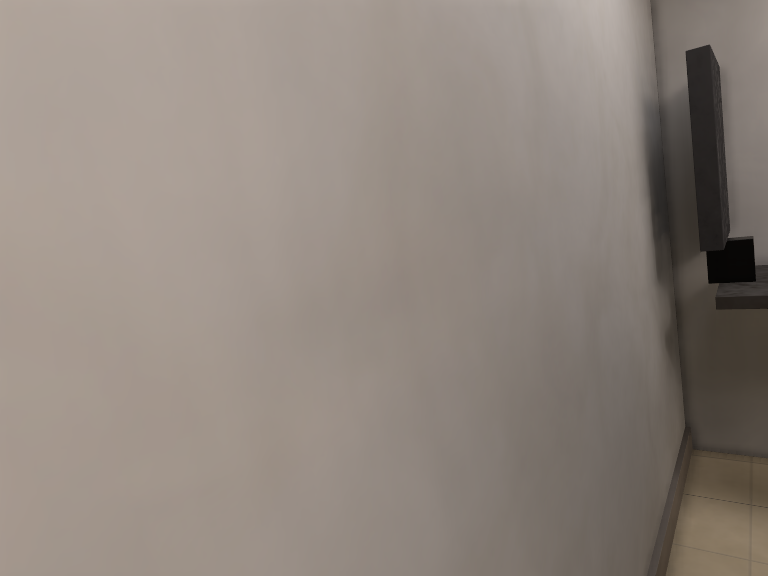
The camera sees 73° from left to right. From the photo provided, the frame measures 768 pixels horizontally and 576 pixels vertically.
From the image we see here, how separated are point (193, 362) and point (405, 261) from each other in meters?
0.253

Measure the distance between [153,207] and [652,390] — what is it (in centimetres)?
164.0

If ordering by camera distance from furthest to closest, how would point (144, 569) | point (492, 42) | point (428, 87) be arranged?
point (492, 42) > point (428, 87) > point (144, 569)

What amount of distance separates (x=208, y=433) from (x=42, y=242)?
0.485 ft

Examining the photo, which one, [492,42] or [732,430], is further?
[732,430]

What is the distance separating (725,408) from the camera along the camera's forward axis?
2054 millimetres

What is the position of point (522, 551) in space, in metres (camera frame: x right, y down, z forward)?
(0.194, 0.369, 0.726)

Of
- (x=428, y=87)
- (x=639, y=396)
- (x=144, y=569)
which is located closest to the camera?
(x=144, y=569)

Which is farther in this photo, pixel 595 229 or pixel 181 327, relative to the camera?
pixel 595 229

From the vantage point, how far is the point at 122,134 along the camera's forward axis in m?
0.294

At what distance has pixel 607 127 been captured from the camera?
1.264 metres

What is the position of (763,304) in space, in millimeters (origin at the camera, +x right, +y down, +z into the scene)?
(1095, 48, 1496)

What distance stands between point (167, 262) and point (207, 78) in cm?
12.7

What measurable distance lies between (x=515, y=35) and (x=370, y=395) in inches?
24.55

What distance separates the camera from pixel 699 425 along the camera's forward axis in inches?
83.49

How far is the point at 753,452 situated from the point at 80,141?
2.487 meters

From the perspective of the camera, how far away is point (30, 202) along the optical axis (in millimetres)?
256

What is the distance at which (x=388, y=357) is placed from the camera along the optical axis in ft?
1.610

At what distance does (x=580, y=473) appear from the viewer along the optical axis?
37.79 inches

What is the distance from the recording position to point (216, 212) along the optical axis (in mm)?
343

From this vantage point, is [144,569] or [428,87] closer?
[144,569]

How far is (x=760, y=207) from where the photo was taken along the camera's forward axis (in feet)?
6.088

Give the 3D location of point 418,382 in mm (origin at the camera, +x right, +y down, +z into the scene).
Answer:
(35, 97, 531)
